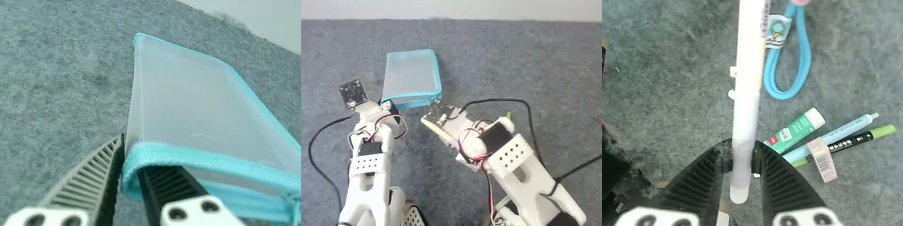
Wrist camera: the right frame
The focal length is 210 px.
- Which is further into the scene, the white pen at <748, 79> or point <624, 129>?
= point <624, 129>
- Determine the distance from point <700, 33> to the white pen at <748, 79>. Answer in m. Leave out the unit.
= 0.122
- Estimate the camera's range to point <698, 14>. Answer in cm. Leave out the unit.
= 19.5
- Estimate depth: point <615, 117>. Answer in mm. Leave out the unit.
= 214
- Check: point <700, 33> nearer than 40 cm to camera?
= yes
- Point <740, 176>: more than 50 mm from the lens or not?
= yes
